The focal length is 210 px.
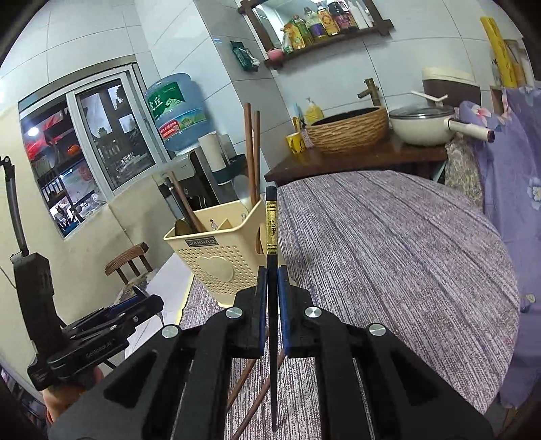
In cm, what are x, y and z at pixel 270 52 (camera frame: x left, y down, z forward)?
(0.5, -92.1, 88.6)

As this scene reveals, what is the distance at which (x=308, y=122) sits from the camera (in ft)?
3.467

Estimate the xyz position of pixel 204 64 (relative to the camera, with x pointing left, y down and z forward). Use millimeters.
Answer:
(334, -769, 787)

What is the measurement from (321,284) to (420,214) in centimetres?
23.4

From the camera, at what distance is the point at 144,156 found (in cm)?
99.4

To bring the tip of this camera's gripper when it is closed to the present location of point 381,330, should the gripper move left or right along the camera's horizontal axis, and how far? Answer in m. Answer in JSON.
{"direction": "right", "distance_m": 0.042}

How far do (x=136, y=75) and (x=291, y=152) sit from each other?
1.094 metres

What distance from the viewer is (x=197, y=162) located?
844mm

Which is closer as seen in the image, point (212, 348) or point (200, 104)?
point (212, 348)

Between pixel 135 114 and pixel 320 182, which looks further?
pixel 135 114

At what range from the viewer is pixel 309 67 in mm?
928

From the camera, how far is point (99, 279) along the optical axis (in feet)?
2.301

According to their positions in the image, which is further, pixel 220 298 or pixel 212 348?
pixel 220 298

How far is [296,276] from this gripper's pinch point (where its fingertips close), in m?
0.213

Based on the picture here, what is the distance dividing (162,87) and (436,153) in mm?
1149

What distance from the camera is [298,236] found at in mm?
427

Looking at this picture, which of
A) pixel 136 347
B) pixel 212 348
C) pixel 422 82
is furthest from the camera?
pixel 422 82

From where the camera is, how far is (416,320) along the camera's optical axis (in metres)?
0.177

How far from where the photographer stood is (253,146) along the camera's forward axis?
8.84 inches

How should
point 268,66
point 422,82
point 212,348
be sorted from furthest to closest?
point 268,66
point 422,82
point 212,348

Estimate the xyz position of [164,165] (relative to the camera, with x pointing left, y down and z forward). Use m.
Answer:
(0.555, -0.278, 0.959)

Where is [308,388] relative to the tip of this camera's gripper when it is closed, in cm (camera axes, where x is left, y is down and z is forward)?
(-3.9, 14.5, 3.6)

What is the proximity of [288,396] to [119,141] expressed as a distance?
1280 millimetres

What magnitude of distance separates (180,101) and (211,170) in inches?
14.80

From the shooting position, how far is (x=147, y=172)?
0.997m

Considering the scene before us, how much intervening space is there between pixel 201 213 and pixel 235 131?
2.555ft

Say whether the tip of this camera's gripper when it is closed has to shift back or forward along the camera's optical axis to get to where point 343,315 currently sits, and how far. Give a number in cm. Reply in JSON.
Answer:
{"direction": "forward", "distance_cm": 10.3}
